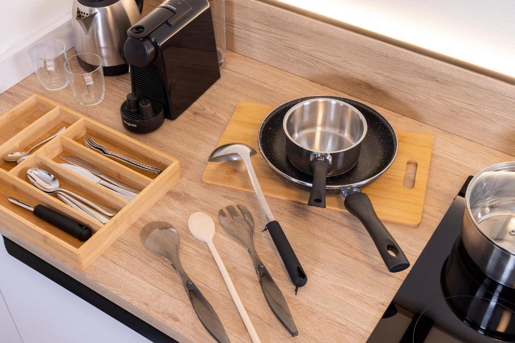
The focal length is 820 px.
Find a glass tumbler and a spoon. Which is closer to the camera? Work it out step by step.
Glass tumbler: at (86, 78), depth ≈ 158.2 cm
Spoon: at (54, 187), depth ≈ 143.6 cm
Comparison: 143.6 < 158.2
Answer: spoon
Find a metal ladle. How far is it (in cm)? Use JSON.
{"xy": [272, 222], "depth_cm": 137.1}
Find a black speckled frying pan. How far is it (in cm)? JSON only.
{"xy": [345, 181], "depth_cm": 143.5}
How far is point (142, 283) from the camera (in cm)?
133.1
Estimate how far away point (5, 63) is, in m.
1.614
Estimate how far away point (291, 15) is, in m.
1.612
